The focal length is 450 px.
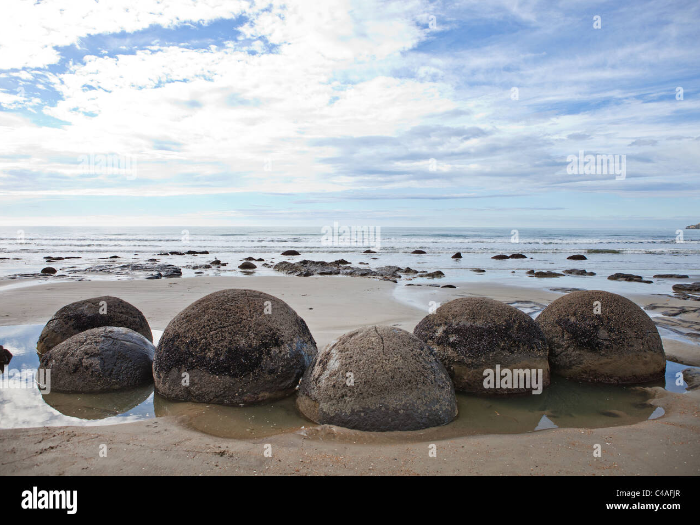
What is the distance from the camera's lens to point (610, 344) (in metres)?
5.88

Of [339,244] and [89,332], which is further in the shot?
[339,244]

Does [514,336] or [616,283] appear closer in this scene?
[514,336]

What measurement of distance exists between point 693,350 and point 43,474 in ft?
28.4

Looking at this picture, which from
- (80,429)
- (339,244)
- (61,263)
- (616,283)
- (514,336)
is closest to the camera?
(80,429)

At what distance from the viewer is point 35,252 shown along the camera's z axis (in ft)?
110

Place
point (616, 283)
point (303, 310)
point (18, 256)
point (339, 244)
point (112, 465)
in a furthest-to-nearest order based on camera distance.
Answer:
point (339, 244) > point (18, 256) > point (616, 283) > point (303, 310) > point (112, 465)

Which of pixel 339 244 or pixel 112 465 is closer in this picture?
pixel 112 465

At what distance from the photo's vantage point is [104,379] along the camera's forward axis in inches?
214

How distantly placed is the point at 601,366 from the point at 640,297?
8715 mm

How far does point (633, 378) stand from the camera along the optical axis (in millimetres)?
5833

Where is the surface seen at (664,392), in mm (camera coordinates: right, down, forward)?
(3805, 1571, 5473)

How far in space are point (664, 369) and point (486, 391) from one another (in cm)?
270

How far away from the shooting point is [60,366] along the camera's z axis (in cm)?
548

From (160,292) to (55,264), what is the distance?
592 inches

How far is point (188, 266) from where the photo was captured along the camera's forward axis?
2373 cm

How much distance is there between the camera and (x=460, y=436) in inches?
166

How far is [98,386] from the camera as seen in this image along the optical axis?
541 centimetres

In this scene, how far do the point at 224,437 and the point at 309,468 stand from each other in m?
1.08

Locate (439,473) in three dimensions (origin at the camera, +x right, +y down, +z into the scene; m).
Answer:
(0.67, 1.58, 3.40)

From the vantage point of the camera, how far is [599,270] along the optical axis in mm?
21900

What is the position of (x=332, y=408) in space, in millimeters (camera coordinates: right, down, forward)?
(-165, 1416, 4383)

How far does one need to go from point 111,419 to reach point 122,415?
123 millimetres
